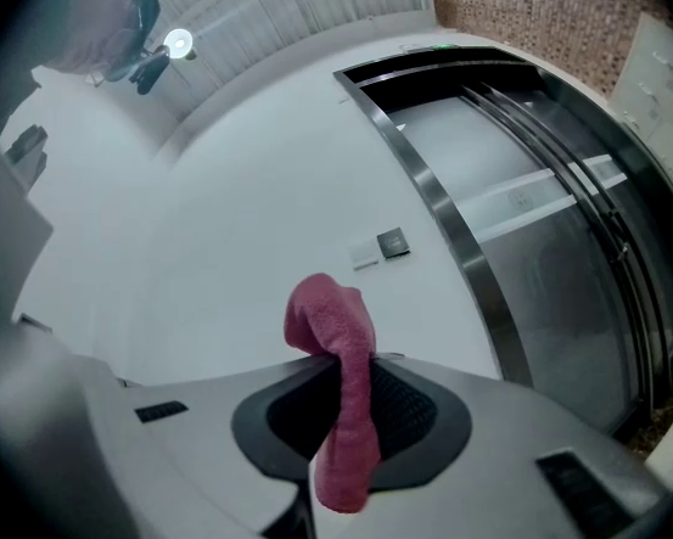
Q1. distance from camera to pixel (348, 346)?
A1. approximately 3.8 inches

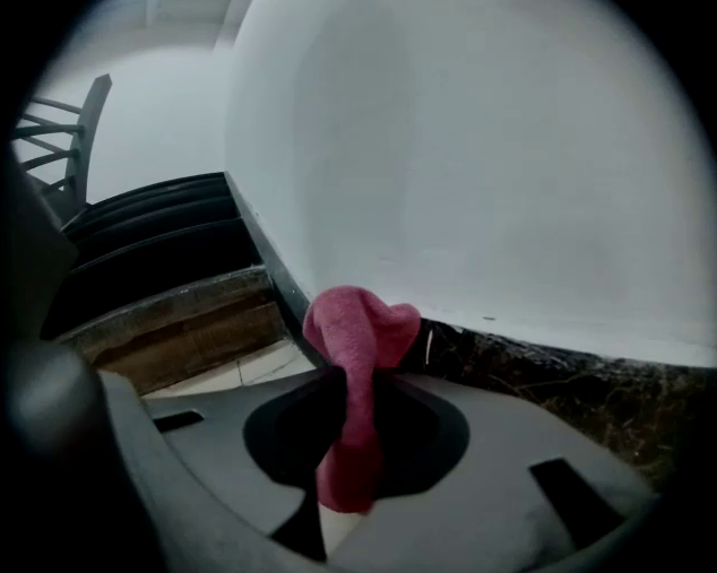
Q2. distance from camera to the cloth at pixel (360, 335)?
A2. approximately 4.1 inches

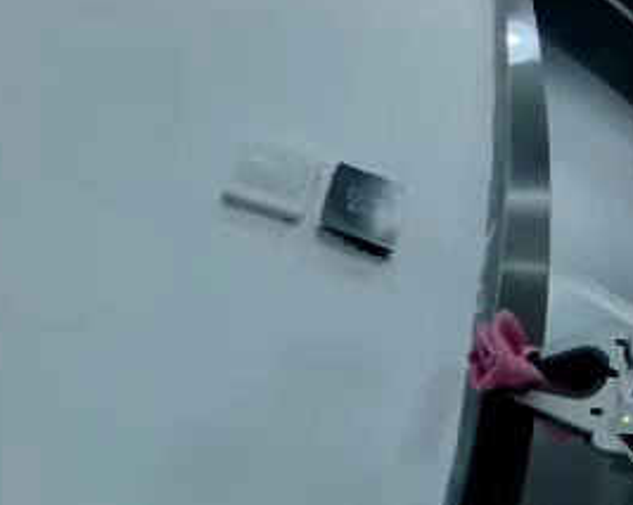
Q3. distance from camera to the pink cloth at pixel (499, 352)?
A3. approximately 11.3 inches

